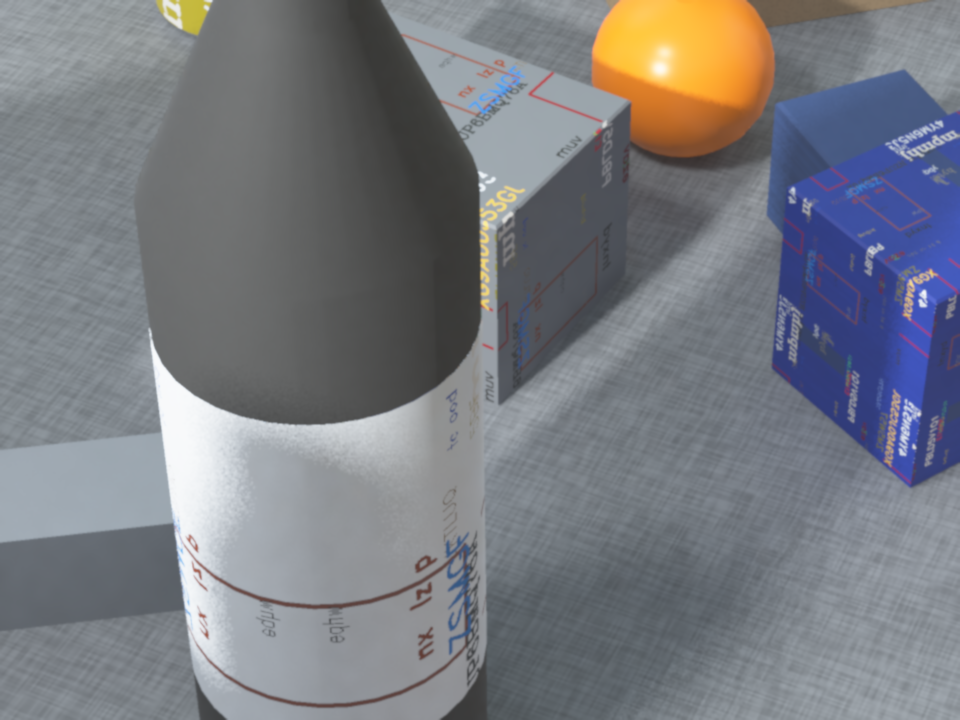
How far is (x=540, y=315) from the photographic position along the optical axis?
2.575 ft

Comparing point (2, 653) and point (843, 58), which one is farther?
point (843, 58)

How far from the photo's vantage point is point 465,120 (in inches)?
30.56

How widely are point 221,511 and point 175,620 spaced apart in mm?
142

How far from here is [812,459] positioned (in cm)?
76.4

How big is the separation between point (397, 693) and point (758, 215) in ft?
0.95

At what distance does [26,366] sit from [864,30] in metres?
0.34

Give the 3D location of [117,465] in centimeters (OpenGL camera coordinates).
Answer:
(-10.1, -3.0, -71.5)

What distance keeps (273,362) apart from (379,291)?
2.9cm

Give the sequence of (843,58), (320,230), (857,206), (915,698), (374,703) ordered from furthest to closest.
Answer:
(843,58), (857,206), (915,698), (374,703), (320,230)

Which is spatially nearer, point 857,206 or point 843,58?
point 857,206

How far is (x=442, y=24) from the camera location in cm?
94.0

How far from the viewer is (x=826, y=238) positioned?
2.427ft

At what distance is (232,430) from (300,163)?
7.1cm

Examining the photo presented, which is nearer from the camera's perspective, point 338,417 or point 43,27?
point 338,417

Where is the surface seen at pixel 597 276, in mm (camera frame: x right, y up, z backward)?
(37, 26, -811)

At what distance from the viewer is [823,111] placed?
815 millimetres

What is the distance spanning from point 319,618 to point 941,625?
203 millimetres

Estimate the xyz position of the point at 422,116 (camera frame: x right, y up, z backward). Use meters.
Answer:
(-0.012, 0.051, -0.539)

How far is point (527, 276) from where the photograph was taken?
76.7cm

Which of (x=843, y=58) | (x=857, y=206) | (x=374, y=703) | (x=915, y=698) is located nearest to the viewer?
(x=374, y=703)

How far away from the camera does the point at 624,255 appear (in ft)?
2.70

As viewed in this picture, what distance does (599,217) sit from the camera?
31.32 inches
